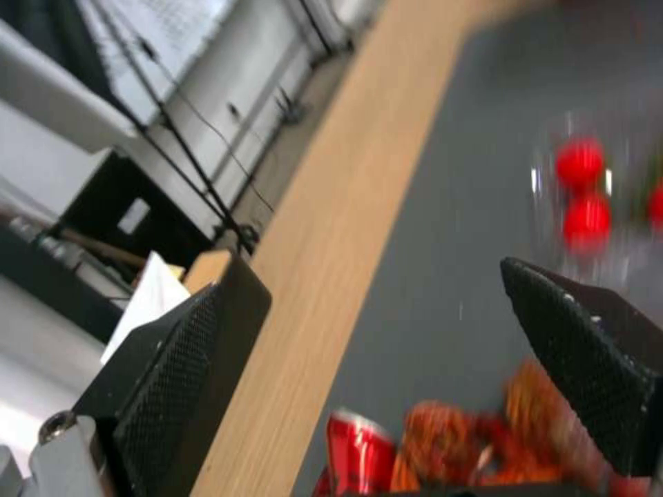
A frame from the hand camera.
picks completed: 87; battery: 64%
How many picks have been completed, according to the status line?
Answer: 87 picks
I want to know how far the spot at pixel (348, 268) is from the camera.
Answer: 40.1 cm.
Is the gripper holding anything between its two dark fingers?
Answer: No, nothing
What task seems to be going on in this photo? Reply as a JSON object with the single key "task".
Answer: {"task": "picking up items from a tabletop with a gripper"}
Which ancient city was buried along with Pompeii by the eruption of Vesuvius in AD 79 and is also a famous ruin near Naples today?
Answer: Herculaneum was buried along with Pompeii in that eruption.
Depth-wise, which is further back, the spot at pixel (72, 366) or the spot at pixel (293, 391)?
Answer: The spot at pixel (72, 366).
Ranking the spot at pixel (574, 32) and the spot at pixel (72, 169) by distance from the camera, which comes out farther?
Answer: The spot at pixel (72, 169).
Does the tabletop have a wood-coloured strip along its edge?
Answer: Yes, a light wood-coloured strip runs along the edge of the grey tabletop.
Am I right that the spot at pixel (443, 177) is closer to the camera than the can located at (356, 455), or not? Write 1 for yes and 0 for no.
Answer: 0
